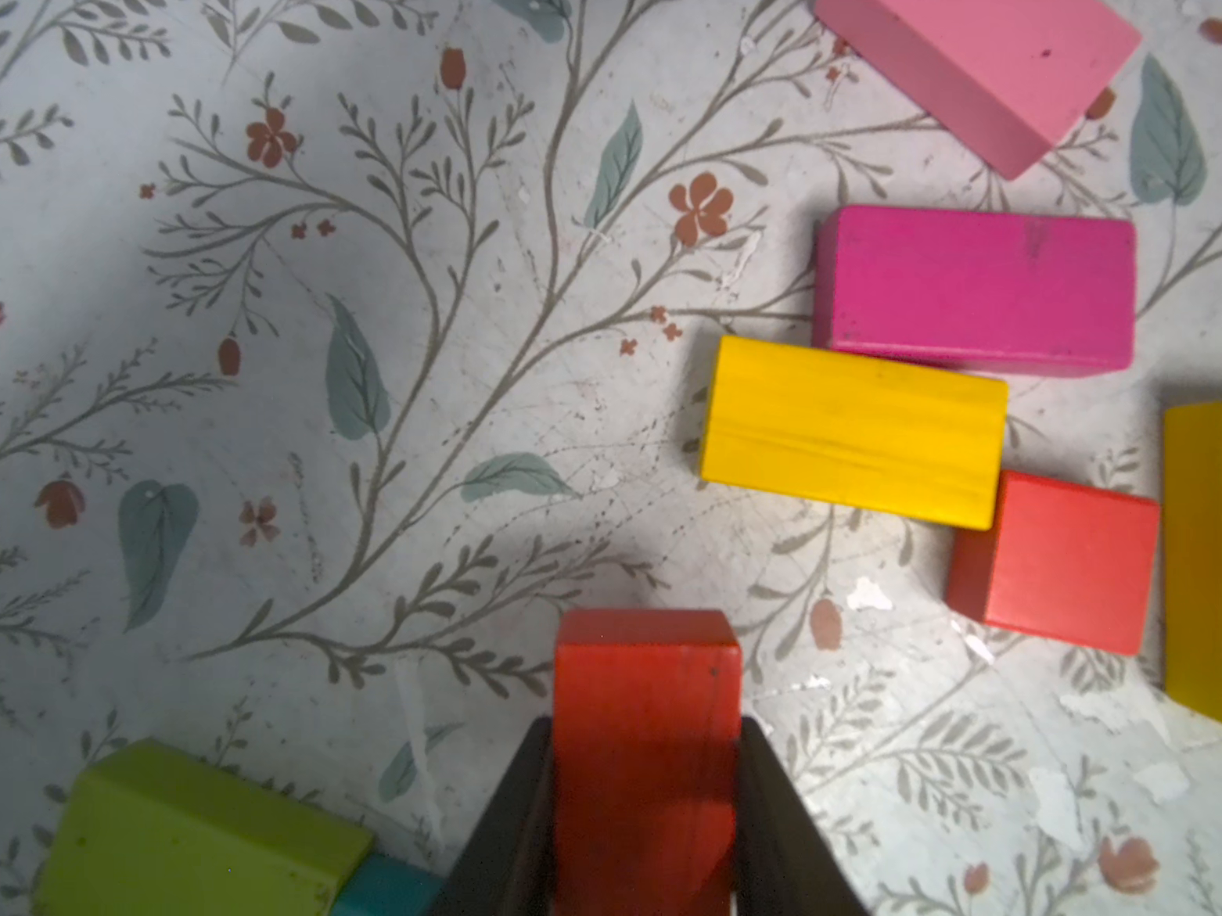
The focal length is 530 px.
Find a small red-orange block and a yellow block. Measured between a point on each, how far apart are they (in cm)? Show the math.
Small red-orange block: pixel (1059, 559), depth: about 10.3 cm
Yellow block: pixel (851, 429), depth: about 10.6 cm
Difference in the image plane: about 4.6 cm
Depth difference = 10.6 - 10.3 = 0.3 cm
Distance = sqrt(difference in the image plane^2 + depth difference^2) = sqrt(4.6^2 + 0.3^2) = 4.6 cm
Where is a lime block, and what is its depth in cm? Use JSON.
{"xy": [196, 830], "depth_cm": 10.7}
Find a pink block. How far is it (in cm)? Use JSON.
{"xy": [977, 58], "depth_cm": 10.7}
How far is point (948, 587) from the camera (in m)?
0.12
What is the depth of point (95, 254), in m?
0.13
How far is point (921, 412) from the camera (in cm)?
10.5
